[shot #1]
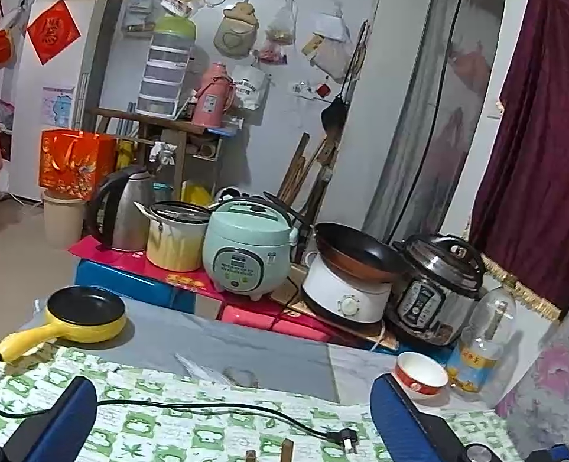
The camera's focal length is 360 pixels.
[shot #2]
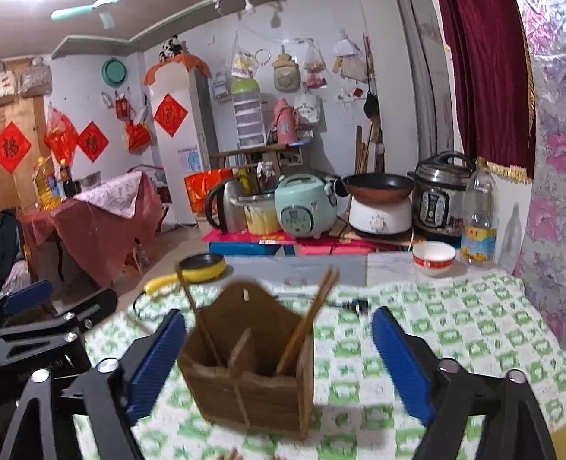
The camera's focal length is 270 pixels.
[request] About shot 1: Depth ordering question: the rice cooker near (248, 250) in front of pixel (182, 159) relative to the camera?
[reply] yes
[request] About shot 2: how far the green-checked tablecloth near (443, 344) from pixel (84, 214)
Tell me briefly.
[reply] Straight line: 5.8ft.
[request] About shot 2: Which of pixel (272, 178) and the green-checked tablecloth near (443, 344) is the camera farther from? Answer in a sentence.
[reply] It would be pixel (272, 178).
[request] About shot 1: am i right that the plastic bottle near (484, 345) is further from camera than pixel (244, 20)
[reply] no
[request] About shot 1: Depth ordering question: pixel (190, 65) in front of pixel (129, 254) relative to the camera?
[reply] no
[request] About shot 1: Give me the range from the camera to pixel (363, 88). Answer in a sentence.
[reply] That's 6.7ft.
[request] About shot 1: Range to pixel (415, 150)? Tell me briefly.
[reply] 7.1ft, roughly.
